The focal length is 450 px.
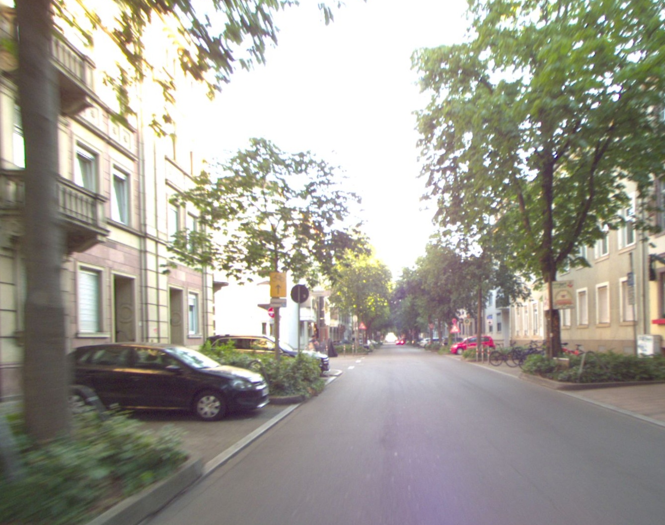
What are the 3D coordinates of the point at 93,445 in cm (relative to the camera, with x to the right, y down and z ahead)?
(-243, 191, 483)

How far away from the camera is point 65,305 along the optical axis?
13.1m

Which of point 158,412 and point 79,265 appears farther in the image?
point 79,265

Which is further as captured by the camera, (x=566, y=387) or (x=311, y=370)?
(x=311, y=370)

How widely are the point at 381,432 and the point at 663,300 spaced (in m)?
15.7

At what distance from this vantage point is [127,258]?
650 inches

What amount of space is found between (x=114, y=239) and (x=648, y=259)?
66.5ft

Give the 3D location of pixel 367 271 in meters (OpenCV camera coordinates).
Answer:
(3.57, 1.06, 43.06)

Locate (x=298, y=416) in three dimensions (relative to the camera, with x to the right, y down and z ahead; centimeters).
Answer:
(-70, 337, 966)

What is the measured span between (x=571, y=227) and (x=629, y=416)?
886 cm

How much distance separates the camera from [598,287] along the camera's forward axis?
875 inches

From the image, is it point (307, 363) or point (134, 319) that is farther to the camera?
point (134, 319)

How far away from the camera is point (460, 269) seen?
24.3 m

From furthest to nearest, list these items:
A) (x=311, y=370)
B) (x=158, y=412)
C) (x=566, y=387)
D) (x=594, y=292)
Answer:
1. (x=594, y=292)
2. (x=311, y=370)
3. (x=566, y=387)
4. (x=158, y=412)

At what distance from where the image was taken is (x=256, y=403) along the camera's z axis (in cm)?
849

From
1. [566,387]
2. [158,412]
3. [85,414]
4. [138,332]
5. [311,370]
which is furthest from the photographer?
[138,332]

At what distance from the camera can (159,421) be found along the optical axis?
365 inches

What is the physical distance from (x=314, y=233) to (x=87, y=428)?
28.2ft

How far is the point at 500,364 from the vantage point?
20.1 m

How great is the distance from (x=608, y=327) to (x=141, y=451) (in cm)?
2285

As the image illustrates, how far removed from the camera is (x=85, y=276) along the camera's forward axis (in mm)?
14504

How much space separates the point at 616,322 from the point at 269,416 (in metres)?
18.5

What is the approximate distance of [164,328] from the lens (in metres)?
18.1
